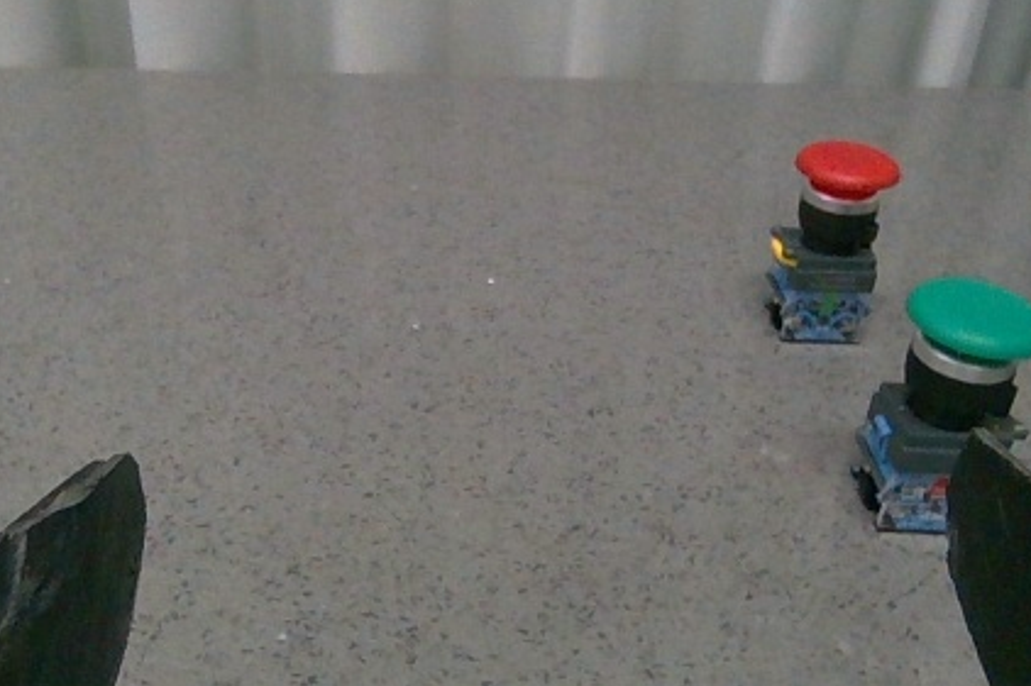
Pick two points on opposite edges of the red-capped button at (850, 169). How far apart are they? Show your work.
True span ~ 3.6 cm
Endpoints: (800, 169), (897, 169)
Span in pixels = 897 - 800 = 97 px
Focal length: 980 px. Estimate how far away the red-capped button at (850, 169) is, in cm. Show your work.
Distance = focal length * true span / span in pixels = 980 * 3.6 / 97 = 36.4 cm
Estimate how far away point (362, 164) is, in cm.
55.1
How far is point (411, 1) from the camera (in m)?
0.675
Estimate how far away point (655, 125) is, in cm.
61.7
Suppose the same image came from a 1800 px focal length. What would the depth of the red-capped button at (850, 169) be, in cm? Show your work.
Distance = focal length * true span / span in pixels = 1800 * 3.6 / 97 = 66.8 cm
